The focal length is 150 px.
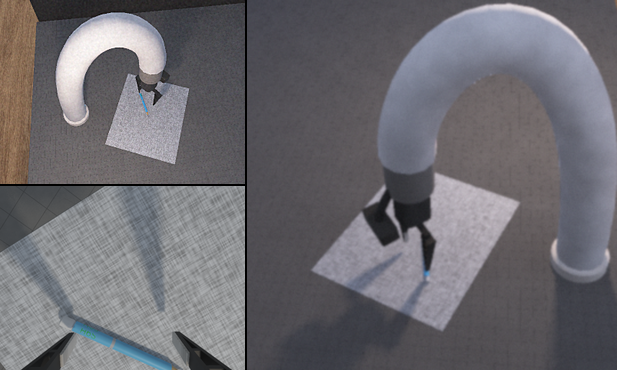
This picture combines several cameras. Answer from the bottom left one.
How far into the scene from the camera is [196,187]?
0.355ft

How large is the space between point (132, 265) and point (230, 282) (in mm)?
76

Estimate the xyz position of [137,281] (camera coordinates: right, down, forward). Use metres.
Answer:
(0.012, 0.003, 0.115)

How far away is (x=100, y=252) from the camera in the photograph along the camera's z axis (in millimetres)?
112

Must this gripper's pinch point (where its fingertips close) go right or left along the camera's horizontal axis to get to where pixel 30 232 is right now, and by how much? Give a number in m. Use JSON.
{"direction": "left", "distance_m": 0.066}

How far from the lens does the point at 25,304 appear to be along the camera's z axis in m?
0.115

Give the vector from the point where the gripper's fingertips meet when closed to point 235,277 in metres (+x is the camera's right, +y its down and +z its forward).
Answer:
(0.084, -0.040, 0.014)

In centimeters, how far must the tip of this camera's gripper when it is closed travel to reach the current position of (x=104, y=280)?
4.2

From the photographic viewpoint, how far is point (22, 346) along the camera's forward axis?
119mm

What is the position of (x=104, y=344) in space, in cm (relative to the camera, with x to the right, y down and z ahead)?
(-1.3, 4.9, 11.3)

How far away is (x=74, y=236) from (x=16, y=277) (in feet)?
0.171

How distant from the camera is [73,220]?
0.109 meters

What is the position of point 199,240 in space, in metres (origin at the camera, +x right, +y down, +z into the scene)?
(0.056, -0.028, 0.113)

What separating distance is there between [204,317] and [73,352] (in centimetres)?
10.6

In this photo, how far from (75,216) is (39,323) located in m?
0.084

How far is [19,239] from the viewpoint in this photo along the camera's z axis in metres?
0.110

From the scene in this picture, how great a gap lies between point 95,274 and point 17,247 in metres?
0.058

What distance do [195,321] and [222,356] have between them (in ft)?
0.125

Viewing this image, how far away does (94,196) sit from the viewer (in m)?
0.107

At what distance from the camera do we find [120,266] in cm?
11.4

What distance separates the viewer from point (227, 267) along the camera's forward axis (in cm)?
11.6
